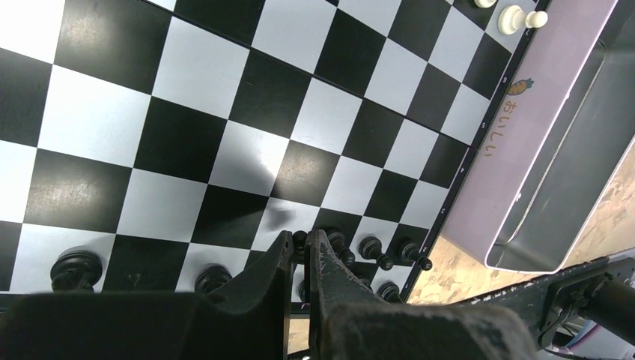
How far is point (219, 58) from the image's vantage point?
13.4cm

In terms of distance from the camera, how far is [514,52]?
206 millimetres

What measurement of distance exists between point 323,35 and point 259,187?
0.079 metres

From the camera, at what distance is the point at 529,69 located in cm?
21.0

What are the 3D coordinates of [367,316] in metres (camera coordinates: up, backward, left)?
(-0.013, -0.032, -0.005)

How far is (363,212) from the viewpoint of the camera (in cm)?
19.8

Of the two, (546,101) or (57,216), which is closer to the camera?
(57,216)

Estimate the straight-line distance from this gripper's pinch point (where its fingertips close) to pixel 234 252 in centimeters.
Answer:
4.5

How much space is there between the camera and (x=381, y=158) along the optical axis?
18.9 cm

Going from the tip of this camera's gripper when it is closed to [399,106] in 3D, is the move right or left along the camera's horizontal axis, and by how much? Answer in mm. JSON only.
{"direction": "right", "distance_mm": 51}

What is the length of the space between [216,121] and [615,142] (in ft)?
1.003

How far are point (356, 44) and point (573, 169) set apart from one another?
243 millimetres

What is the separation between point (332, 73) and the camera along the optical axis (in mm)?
158

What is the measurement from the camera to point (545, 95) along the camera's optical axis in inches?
7.85

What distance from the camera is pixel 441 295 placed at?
0.978 ft

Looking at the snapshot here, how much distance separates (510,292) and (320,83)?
327 mm

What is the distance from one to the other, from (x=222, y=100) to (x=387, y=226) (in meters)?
0.129

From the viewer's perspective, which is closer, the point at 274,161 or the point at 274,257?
the point at 274,257

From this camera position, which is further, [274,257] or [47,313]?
[274,257]

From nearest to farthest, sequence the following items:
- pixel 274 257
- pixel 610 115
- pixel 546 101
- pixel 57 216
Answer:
pixel 274 257 < pixel 57 216 < pixel 546 101 < pixel 610 115

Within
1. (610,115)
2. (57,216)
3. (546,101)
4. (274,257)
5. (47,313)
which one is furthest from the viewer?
(610,115)

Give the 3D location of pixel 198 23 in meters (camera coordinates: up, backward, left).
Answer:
(0.063, -0.126, 0.049)

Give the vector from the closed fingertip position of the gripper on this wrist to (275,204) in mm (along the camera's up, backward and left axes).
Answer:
(14, -21, 17)

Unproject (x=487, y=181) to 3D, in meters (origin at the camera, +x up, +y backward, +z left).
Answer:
(0.001, -0.220, -0.114)

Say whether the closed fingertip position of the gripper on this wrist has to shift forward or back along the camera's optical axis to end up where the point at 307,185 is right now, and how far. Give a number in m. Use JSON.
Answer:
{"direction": "forward", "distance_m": 0.026}

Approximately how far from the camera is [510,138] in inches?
8.39

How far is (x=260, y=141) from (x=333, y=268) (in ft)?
0.262
